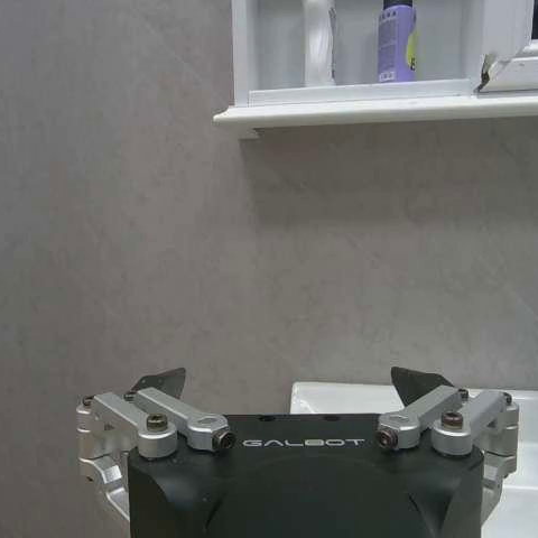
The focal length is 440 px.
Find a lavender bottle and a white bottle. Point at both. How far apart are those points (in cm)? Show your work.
Lavender bottle: at (397, 19), depth ≈ 51.2 cm
White bottle: at (315, 49), depth ≈ 53.1 cm
Gap in the image plane ≈ 9.8 cm
Depth gap = 53.1 − 51.2 = 1.9 cm
Distance = √(gap in the image plane² + depth gap²) = √(9.8² + 1.9²) = 10.0 cm
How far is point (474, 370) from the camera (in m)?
0.637
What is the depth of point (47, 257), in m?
0.718
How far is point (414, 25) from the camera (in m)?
0.519
